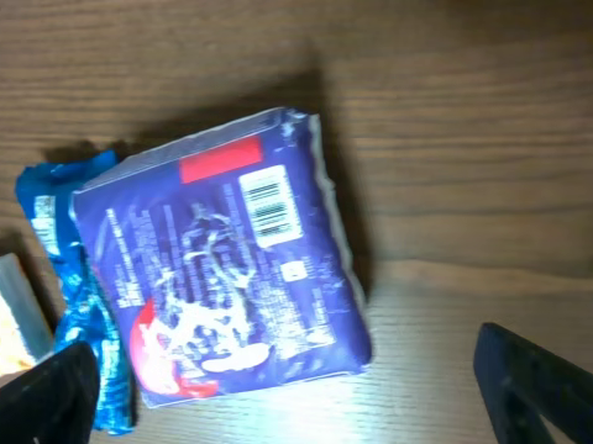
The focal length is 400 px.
(1) Were the blue wrapper located at (48, 180) moved across to the gripper's other side, would it appear left of the gripper in the image? Format: JSON
Solution: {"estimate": "no"}
(2) Sliding the blue wrapper located at (48, 180) straight sideways out of the frame, which way is the longer trip, right or left? Format: JSON
Solution: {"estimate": "right"}
